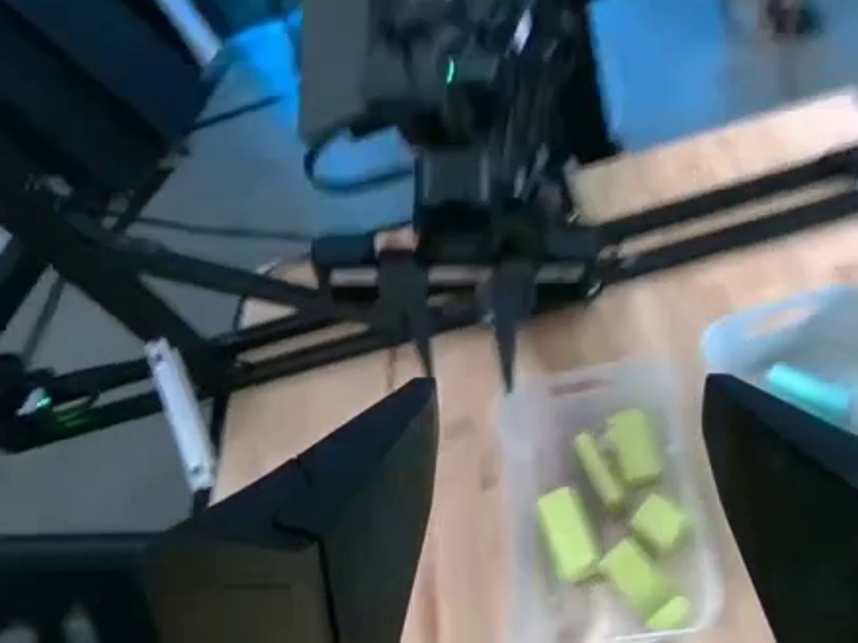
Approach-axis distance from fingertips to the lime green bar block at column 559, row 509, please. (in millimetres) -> 302 millimetres
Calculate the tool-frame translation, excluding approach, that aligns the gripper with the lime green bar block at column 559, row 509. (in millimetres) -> 20 millimetres to the right, 271 millimetres down
